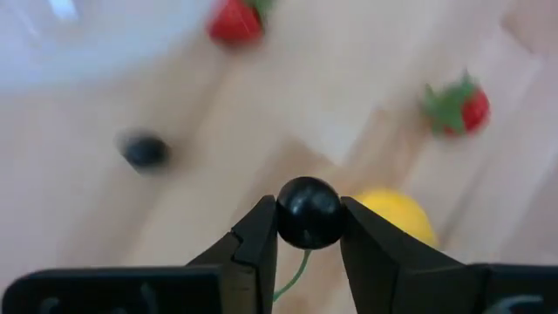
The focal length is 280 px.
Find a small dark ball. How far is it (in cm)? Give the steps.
Pixel: (310, 209)
Edge pixels: (311, 177), (311, 249)
Apparent size = 249 - 177 = 72 px
True size ≈ 2.6 cm
Depth = focal length * true size / apparent size = 280 * 2.6 / 72 = 10.1 cm
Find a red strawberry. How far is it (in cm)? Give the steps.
Pixel: (235, 27)
Edge pixels: (213, 21), (259, 21)
Apparent size = 259 - 213 = 46 px
True size ≈ 2.8 cm
Depth = focal length * true size / apparent size = 280 * 2.8 / 46 = 17.0 cm
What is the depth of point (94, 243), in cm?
18.6
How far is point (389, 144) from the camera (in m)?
0.207
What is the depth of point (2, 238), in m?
0.179
